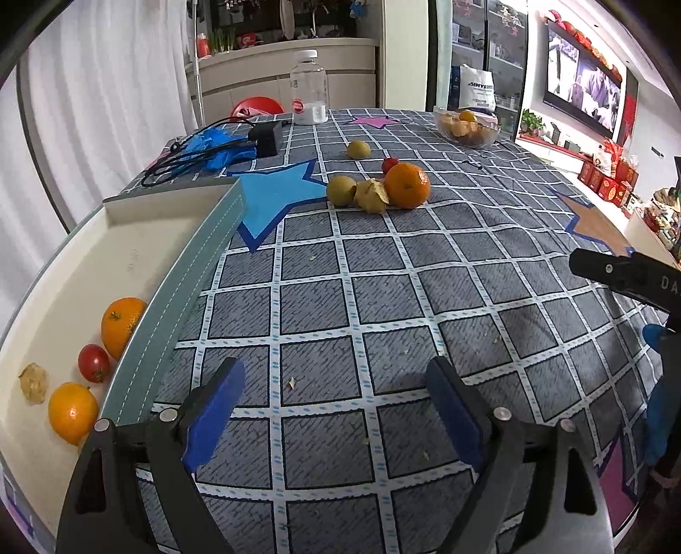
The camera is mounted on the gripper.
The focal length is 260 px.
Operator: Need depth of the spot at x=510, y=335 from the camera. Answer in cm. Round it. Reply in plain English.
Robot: From the lens, the spot at x=510, y=335 is about 12 centimetres away.
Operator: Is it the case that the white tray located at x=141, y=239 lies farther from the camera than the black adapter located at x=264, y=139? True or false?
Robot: False.
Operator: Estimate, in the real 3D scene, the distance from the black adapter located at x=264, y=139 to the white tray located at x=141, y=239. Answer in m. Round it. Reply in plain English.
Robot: The Euclidean distance from the black adapter located at x=264, y=139 to the white tray located at x=141, y=239 measures 0.20 metres.
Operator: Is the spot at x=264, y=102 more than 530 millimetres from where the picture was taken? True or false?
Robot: True.
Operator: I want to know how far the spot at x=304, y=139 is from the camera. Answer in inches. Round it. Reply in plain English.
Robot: The range from the camera to the spot at x=304, y=139 is 14 inches.
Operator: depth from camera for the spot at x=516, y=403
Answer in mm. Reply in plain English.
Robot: The spot at x=516, y=403 has a depth from the camera of 98 millimetres.
